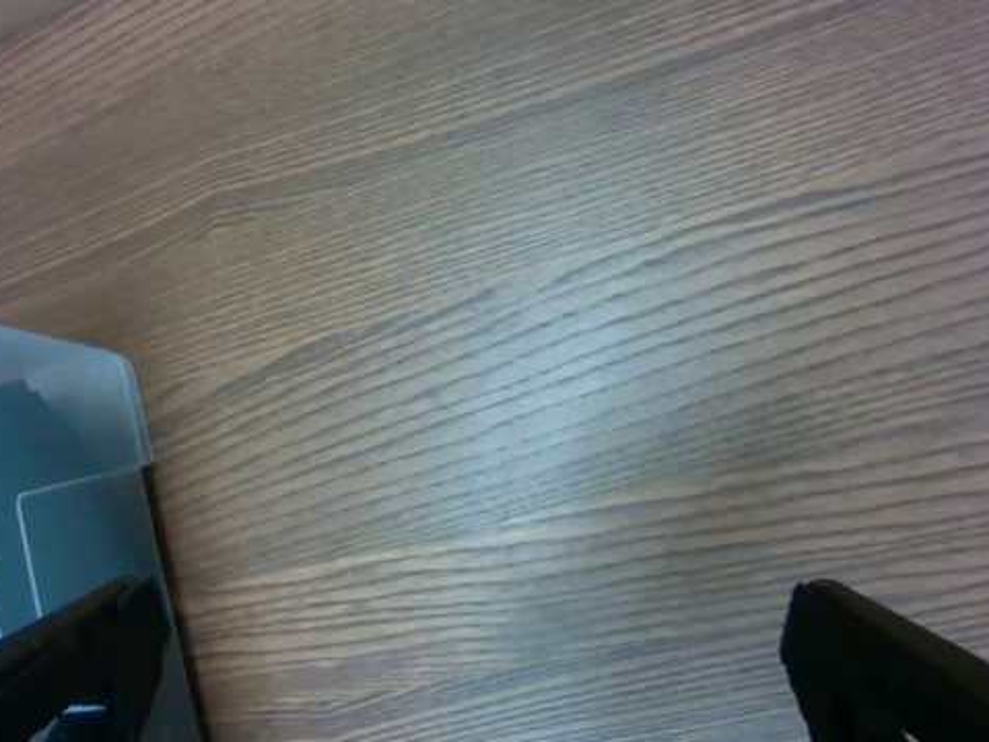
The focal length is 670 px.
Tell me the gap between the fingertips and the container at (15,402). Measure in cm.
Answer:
30
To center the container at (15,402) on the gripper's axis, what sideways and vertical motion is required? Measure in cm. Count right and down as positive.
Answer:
[-21, 7]
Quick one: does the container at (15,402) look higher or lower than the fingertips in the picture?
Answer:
higher
